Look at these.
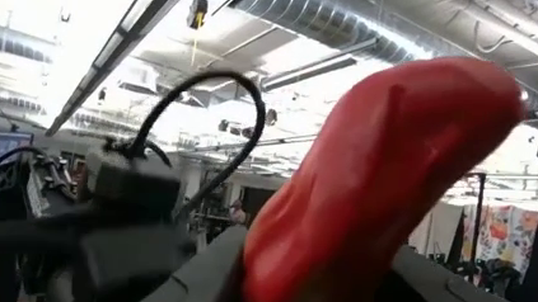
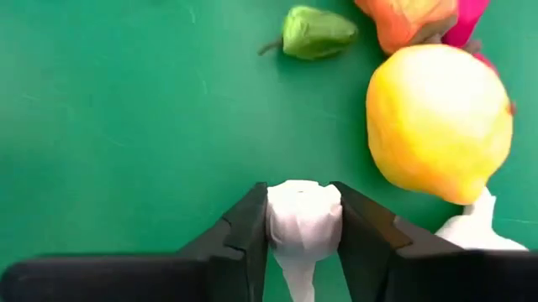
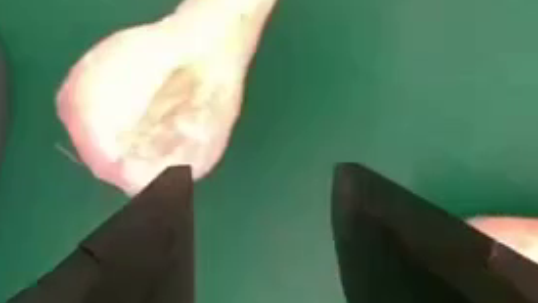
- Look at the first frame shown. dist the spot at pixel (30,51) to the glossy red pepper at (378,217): 5.23 meters
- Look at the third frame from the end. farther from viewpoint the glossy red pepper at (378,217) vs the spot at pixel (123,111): the spot at pixel (123,111)
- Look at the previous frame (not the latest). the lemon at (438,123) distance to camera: 0.10 meters
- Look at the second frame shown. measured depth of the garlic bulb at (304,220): 0.09 meters
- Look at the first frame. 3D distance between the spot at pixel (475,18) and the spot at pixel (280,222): 3.97 meters
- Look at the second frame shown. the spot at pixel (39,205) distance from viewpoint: 0.13 meters
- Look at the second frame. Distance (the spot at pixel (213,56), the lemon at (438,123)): 0.11 meters
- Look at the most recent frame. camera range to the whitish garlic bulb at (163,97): 0.14 meters
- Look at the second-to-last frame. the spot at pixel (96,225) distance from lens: 0.13 meters
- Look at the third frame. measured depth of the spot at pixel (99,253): 0.07 meters
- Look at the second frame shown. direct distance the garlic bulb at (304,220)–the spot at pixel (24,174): 0.14 meters
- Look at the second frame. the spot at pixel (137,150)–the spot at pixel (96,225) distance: 0.04 meters
